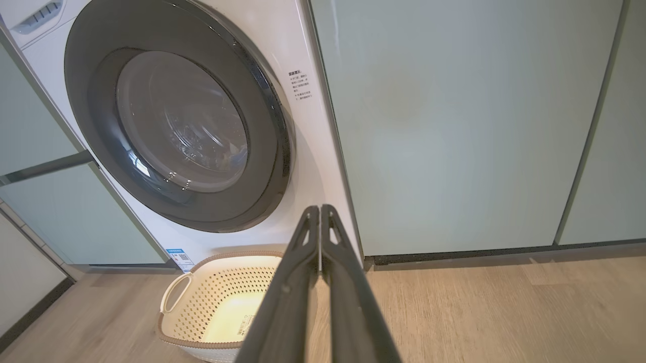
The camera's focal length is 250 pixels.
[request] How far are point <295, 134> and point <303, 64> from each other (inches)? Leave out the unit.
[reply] 4.8
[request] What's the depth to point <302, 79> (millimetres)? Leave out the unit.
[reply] 398
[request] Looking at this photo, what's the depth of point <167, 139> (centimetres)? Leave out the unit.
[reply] 55.2
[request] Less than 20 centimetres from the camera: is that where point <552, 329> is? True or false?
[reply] false
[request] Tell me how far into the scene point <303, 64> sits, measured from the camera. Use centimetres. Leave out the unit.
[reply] 38.5
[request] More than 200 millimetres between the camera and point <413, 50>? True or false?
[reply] true
